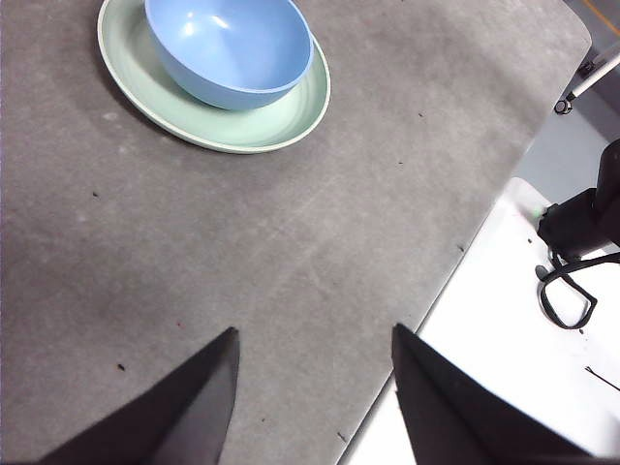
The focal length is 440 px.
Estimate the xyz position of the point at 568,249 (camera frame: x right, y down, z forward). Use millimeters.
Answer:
(268, 17, 473)

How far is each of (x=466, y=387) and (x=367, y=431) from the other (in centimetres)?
26.7

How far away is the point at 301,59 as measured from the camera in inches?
15.33

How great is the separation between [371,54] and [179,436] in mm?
496

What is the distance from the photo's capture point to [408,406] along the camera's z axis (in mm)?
105

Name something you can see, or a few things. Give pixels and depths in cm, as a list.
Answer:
- plate (286, 121): 40.9 cm
- bowl (233, 48): 41.8 cm

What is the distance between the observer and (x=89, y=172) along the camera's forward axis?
0.317 meters

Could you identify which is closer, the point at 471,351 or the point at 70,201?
the point at 70,201

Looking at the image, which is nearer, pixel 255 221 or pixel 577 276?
pixel 255 221

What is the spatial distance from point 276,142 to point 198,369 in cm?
31.1

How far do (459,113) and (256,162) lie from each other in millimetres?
280

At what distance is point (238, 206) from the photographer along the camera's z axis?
1.174 feet

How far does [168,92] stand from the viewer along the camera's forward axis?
0.368m

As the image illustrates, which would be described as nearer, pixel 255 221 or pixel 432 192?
pixel 255 221

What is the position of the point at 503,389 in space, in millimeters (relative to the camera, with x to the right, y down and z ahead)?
(165, 139, 392)

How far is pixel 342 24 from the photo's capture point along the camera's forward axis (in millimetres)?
506

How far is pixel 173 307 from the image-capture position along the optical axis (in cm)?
30.5

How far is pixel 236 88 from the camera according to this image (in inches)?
13.22
